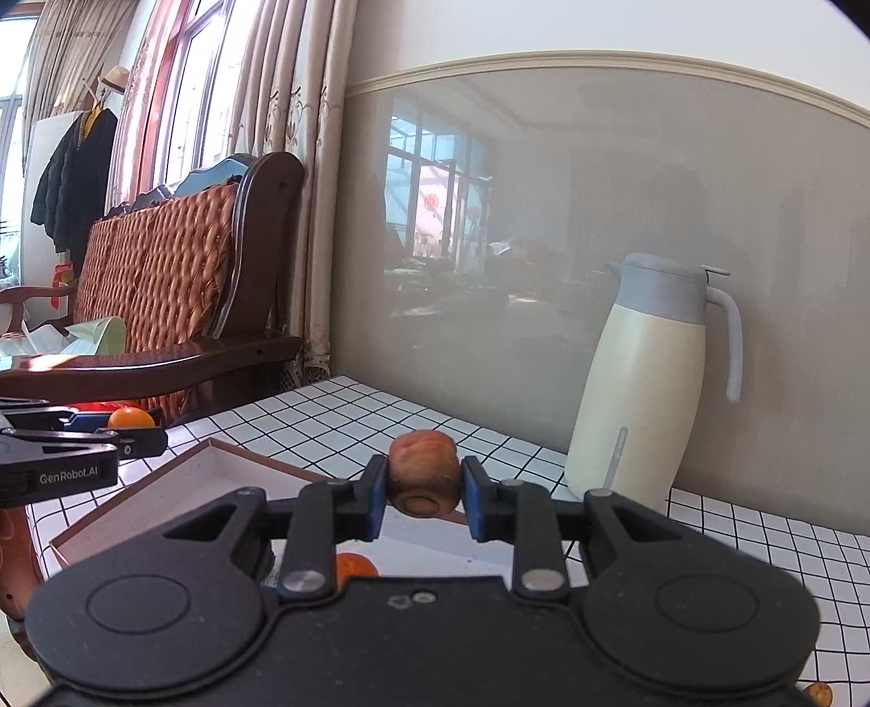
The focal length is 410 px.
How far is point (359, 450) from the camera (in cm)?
48.6
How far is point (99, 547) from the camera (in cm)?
22.3
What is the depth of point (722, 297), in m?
0.312
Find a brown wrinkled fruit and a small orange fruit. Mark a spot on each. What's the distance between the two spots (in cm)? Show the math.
Brown wrinkled fruit: at (424, 484), depth ≈ 12.8 cm
Small orange fruit: at (125, 416), depth ≈ 20.1 cm
Offset in the image plane ≈ 18.6 cm
Depth offset = 20.1 − 12.8 = 7.3 cm
Distance = √(offset in the image plane² + depth offset²) = √(18.6² + 7.3²) = 20.0 cm
